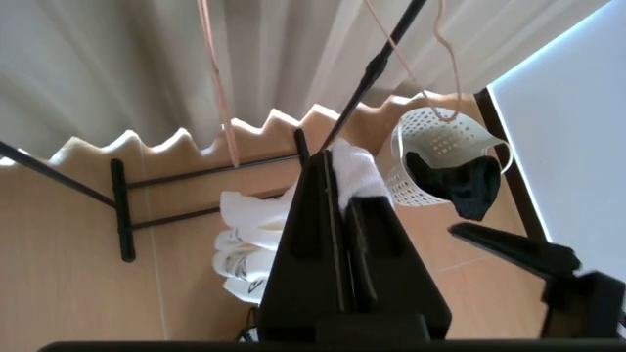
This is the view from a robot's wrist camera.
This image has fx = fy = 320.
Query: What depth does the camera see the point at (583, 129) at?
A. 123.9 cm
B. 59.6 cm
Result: A.
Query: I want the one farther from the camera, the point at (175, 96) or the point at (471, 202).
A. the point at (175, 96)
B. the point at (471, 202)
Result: B.
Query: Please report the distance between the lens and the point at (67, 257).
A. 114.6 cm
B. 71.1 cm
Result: A.
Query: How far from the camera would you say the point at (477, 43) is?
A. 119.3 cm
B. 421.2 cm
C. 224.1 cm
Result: A.
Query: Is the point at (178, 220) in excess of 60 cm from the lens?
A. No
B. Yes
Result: B.
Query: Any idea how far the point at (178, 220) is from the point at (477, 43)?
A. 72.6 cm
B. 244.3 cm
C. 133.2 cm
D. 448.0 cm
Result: C.
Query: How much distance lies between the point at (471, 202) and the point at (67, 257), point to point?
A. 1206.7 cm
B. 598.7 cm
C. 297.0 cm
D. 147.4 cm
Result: D.
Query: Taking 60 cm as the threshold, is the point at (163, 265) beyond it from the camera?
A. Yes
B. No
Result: A.
